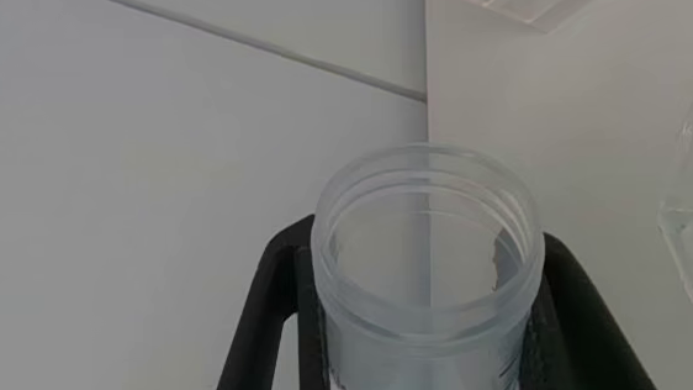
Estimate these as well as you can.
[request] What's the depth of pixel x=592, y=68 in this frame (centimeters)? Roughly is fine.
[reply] Close to 35 cm.
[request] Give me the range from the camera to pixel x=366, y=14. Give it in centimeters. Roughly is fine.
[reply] I'd say 47 cm.
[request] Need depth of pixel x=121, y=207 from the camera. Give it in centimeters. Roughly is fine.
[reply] 35 cm from the camera.
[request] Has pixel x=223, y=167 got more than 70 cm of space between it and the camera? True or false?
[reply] false
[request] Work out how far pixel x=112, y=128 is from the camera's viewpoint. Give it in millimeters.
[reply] It's 362 mm away.
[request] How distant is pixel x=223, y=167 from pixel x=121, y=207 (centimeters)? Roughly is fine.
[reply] Approximately 6 cm.
